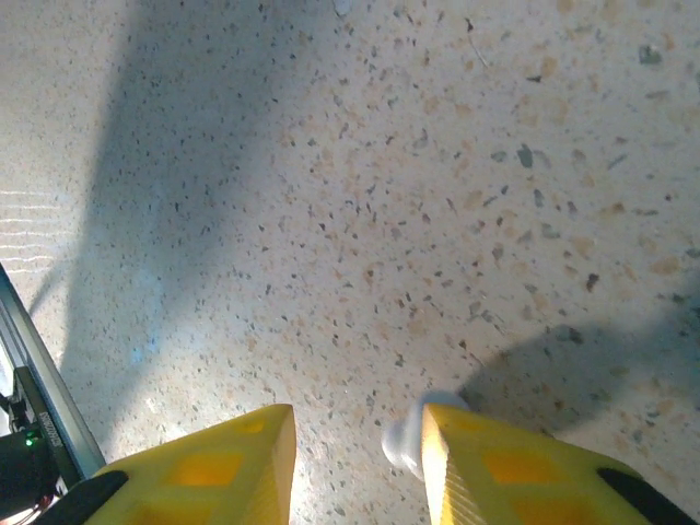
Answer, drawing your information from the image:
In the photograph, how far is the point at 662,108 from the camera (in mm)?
76

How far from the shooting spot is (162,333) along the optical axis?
0.21 m

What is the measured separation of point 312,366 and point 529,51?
0.11 meters

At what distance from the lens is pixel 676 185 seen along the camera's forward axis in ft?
0.25

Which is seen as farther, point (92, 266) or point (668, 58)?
point (92, 266)

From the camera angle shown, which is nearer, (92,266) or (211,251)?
(211,251)

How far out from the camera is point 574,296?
0.09 metres

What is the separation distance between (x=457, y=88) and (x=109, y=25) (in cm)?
22.3

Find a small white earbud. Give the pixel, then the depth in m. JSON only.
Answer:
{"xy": [405, 443], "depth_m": 0.115}

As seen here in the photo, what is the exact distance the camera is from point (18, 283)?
1.362 feet

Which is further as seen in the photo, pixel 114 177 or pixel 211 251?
pixel 114 177

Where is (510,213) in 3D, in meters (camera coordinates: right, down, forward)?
(0.035, -0.012, 0.095)

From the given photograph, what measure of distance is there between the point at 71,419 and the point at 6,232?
238 millimetres

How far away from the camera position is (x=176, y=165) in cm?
19.3

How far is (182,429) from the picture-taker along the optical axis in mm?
206

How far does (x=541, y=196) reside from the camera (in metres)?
0.09

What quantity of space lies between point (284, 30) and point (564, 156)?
0.10 metres

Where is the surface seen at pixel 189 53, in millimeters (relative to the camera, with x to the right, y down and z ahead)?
(-68, -90, 179)
